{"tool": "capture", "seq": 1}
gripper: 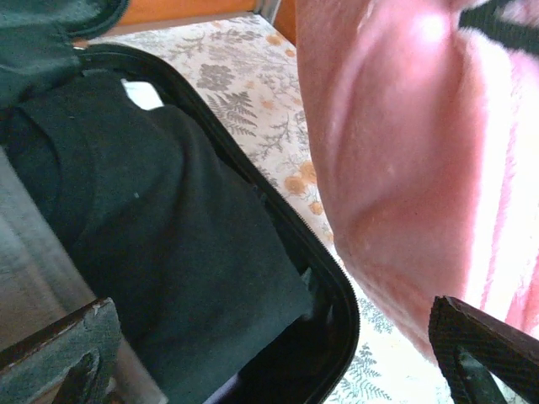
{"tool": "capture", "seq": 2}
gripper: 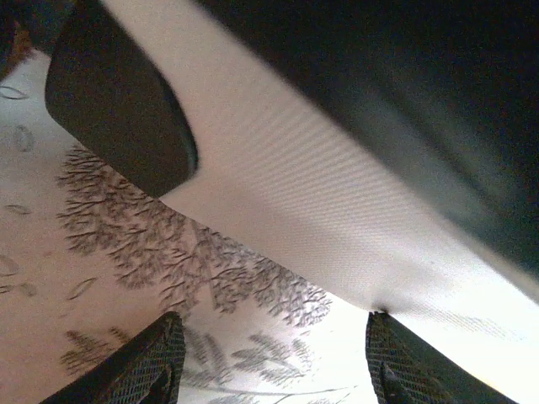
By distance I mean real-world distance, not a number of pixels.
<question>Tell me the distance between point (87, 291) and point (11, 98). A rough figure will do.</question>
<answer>5 centimeters.</answer>
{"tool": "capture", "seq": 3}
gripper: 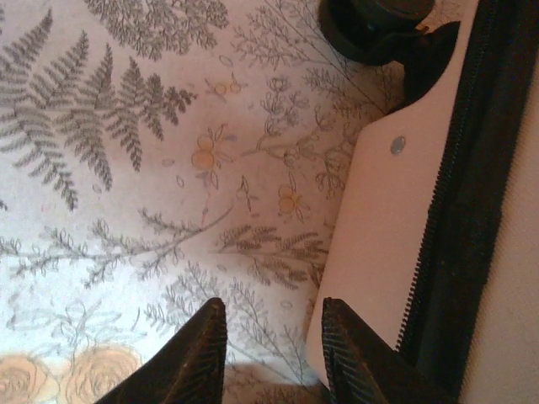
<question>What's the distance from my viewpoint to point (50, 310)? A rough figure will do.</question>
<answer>16 centimeters.</answer>
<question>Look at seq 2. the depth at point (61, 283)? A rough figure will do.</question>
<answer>8 centimeters.</answer>
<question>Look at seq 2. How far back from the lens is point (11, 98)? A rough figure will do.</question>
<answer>8 centimeters.</answer>
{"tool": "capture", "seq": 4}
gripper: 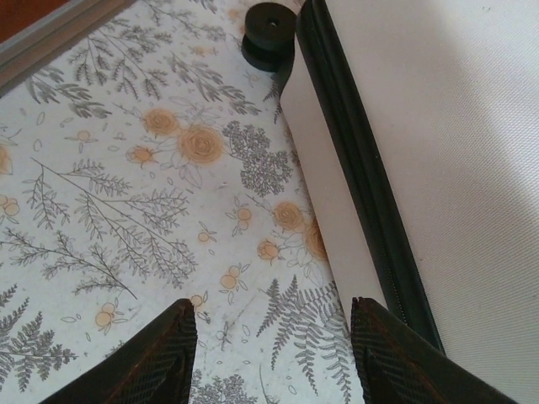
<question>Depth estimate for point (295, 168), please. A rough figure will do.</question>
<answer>33 centimeters.</answer>
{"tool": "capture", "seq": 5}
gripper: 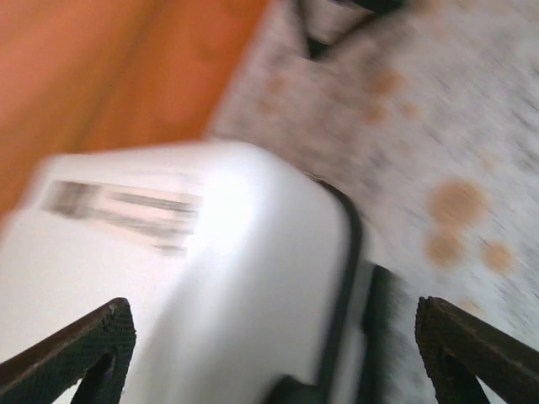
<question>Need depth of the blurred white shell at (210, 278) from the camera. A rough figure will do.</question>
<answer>14 centimeters.</answer>
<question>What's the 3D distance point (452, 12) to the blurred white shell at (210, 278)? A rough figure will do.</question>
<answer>40 centimeters.</answer>
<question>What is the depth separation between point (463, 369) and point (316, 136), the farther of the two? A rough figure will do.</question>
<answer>34 centimeters.</answer>
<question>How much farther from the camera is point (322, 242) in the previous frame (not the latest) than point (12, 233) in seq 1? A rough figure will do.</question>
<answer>16 centimeters.</answer>
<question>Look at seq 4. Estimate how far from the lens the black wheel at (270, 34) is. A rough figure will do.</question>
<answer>33 centimeters.</answer>
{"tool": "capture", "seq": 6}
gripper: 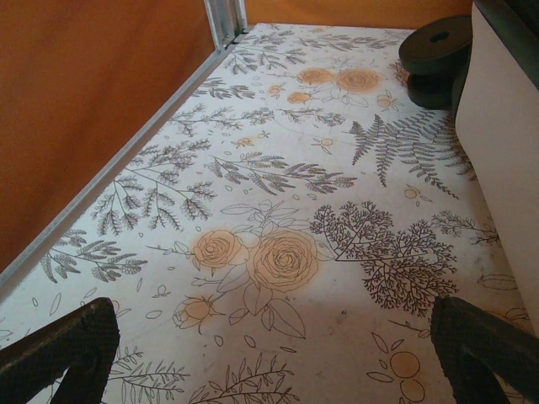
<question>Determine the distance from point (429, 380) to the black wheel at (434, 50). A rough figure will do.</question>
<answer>22 centimeters.</answer>
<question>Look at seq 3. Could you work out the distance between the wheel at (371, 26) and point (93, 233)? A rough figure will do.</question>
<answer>20 centimeters.</answer>
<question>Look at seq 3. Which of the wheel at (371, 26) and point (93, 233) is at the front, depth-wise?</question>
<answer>Point (93, 233).</answer>
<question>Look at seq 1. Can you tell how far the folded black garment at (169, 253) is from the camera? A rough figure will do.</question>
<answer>20 centimeters.</answer>
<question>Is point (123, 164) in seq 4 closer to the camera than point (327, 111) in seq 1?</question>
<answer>No.</answer>
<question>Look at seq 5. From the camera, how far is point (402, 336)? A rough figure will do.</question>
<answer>27 centimeters.</answer>
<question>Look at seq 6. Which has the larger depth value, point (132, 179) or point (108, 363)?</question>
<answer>Point (132, 179).</answer>
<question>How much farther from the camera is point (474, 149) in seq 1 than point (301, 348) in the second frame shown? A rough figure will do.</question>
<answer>3 centimeters.</answer>
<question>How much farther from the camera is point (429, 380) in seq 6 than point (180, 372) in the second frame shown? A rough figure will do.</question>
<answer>6 centimeters.</answer>
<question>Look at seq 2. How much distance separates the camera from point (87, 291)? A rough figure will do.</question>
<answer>9 centimeters.</answer>
